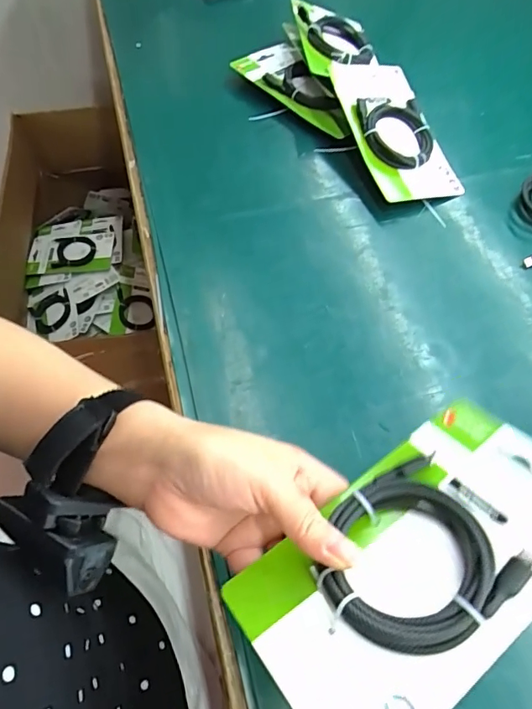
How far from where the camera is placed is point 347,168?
1.698ft

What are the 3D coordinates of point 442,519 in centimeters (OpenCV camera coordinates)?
(8.9, 8.3, 24.0)

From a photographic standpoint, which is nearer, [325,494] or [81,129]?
[325,494]

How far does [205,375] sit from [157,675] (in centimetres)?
22.9

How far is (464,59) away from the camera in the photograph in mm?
1176

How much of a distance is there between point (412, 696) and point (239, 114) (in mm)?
580

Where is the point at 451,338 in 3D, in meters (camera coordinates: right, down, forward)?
(0.163, -0.014, 0.417)

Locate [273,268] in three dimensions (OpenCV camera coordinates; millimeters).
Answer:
(7, -80, 441)

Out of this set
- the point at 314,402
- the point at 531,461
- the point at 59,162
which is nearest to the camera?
the point at 531,461

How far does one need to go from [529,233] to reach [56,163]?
1038 mm

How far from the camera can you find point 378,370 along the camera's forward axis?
1.311 ft

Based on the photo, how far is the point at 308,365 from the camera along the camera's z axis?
1.324 ft

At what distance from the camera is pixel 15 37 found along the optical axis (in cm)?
106.8

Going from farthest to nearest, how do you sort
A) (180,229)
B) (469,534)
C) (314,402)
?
(180,229) > (314,402) > (469,534)

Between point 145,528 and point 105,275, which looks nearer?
point 145,528

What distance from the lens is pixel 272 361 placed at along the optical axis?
1.320 feet

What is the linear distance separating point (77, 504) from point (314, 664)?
14.0cm

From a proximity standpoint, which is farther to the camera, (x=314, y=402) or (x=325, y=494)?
(x=314, y=402)

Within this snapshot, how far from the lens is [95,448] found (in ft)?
0.82

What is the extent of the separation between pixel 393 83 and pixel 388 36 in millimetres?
800

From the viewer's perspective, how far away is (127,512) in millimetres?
507

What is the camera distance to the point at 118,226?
106.7cm

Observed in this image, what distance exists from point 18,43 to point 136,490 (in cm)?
124.5
